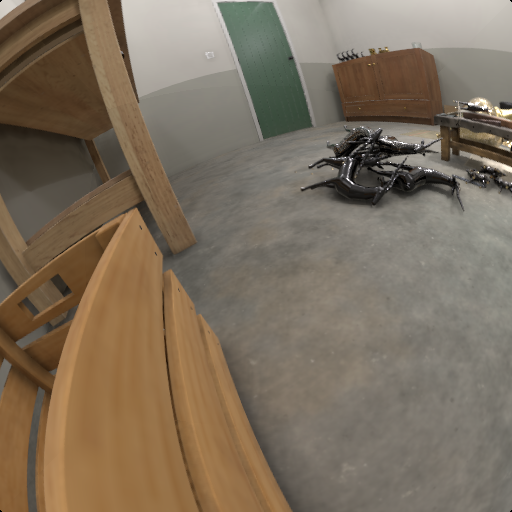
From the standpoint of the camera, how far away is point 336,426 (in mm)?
155

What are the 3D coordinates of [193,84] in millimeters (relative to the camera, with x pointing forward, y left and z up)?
(1718, 656, 1800)

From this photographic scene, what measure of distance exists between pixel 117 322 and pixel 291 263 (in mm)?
330

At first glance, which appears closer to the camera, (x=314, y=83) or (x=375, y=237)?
(x=375, y=237)

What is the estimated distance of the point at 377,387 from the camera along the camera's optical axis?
172 millimetres

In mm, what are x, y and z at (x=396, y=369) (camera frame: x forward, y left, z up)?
(178, -152, -123)

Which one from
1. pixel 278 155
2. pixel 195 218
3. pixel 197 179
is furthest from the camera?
pixel 197 179

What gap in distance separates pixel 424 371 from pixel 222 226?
54.8 cm

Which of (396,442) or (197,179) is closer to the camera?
(396,442)

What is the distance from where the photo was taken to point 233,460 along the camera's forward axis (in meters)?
0.086

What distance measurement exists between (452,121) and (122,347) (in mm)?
1031

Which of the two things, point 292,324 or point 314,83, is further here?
point 314,83

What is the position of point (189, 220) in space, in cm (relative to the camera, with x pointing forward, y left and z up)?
(71.4, 22.8, 12.2)

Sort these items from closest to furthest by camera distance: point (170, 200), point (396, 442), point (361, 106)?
1. point (396, 442)
2. point (170, 200)
3. point (361, 106)

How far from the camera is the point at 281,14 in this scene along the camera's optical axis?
154.0 cm

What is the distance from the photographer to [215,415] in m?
0.110

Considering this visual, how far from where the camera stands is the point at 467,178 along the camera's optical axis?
0.444 meters

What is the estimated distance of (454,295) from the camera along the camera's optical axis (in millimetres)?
211

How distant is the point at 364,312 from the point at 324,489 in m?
0.215

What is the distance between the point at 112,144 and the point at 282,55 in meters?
2.264

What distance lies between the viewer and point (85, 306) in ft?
0.188

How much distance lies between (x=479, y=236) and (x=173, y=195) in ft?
2.213

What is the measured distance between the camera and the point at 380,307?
0.250 metres
